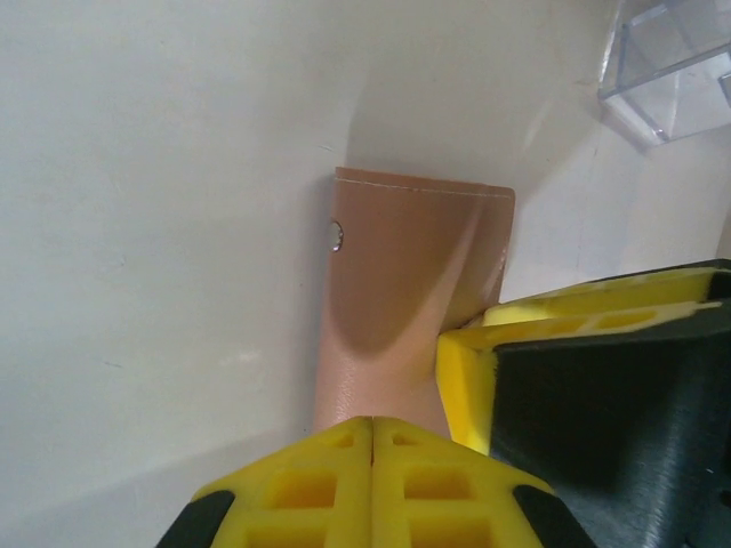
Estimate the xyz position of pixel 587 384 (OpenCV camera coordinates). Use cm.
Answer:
(3.9, 2.0, 7.9)

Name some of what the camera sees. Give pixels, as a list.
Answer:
- clear plastic box [674,57]

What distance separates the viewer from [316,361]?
0.12 m

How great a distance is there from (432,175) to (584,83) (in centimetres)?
11.0

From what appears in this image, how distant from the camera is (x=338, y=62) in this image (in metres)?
0.11

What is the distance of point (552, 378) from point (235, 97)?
0.270 feet

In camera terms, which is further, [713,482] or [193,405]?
[193,405]

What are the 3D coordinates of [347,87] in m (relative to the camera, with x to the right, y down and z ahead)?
(-0.004, -0.045, 0.109)

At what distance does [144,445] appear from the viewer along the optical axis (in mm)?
93

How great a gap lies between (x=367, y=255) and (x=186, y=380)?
0.05 metres

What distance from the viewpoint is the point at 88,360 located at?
0.08 m

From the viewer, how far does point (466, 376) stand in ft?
0.32

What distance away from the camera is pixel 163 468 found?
97 millimetres

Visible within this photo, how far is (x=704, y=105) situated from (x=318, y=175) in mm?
242

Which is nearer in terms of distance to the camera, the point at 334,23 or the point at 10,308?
the point at 10,308

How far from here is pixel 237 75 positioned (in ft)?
0.29

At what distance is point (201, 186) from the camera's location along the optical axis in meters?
0.09
